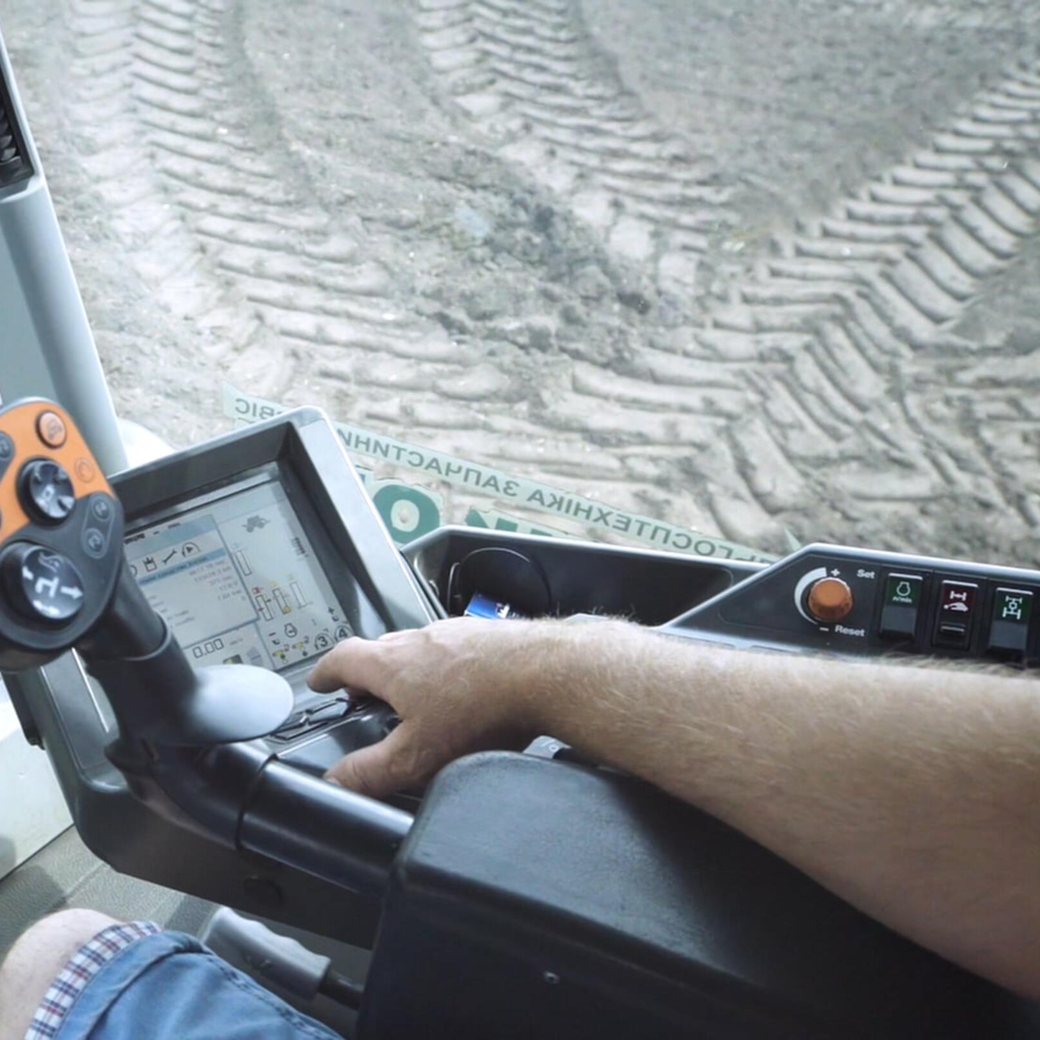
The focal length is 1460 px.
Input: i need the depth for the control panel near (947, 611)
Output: ~98.1 cm
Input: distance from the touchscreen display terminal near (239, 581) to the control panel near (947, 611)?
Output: ~48.3 cm
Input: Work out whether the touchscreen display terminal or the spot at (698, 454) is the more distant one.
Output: the spot at (698, 454)
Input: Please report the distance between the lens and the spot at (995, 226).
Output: ~117.6 cm
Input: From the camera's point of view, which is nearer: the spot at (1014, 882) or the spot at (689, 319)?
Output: the spot at (1014, 882)
